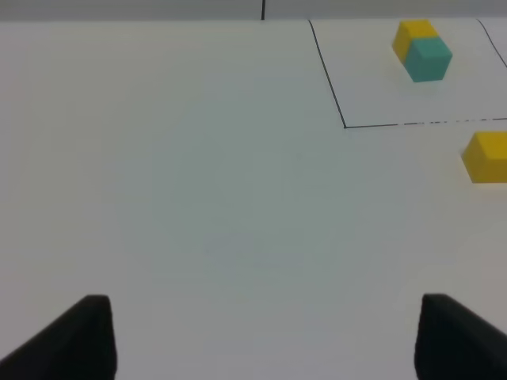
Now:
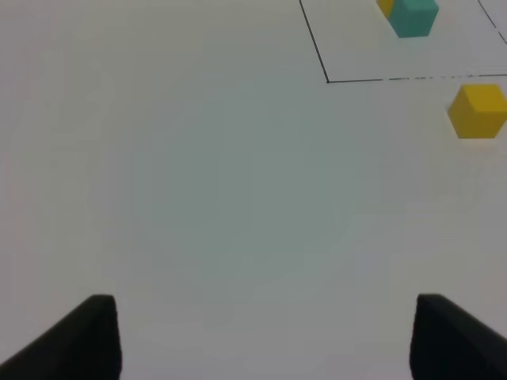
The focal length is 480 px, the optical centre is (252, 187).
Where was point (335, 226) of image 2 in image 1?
[352, 271]
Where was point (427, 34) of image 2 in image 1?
[441, 78]
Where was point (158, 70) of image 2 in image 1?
[185, 118]
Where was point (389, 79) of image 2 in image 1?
[404, 124]
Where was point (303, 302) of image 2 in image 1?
[321, 346]
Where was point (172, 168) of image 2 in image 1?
[198, 213]
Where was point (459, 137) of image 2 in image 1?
[473, 181]
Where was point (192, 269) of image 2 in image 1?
[216, 313]
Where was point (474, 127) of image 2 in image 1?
[487, 173]
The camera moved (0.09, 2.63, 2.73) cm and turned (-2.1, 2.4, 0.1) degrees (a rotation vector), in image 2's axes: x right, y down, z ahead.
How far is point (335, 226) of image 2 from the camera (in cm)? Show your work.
In image 1: (352, 271)
Lens distortion: small
With the camera's turn undone = (352, 271) rotated by (2.1, -2.4, -0.1) degrees = (331, 252)
Shift in y = 252 - 226 = 26 px
Pixels from centre = 252 - 187 = 65 px
Depth = (focal length · move down - pixels from centre · move ahead) / shift = (480 · 2.63 - 65 · 2.73) / 26 = (1262.4 - 177.45) / 26 = 1084.95 / 26 = 41.7 cm
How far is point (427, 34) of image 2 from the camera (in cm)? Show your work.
In image 1: (441, 78)
Lens distortion: small
With the camera's turn undone = (441, 78) rotated by (2.1, -2.4, -0.1) degrees = (420, 61)
Shift in y = 61 - 34 = 27 px
Pixels from centre = 61 - 187 = -126 px
Depth = (focal length · move down - pixels from centre · move ahead) / shift = (480 · 2.63 - (-126) · 2.73) / 27 = (1262.4 - (-343.98)) / 27 = 1606.38 / 27 = 59.5 cm
